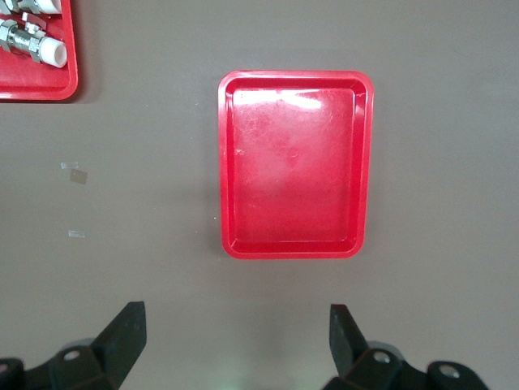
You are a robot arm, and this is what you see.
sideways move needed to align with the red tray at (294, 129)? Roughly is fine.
right 7 cm

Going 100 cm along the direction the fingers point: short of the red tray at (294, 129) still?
no

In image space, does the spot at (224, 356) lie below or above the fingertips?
below

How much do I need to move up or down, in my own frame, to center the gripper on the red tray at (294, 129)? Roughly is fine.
up 13 cm

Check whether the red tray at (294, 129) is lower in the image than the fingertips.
no

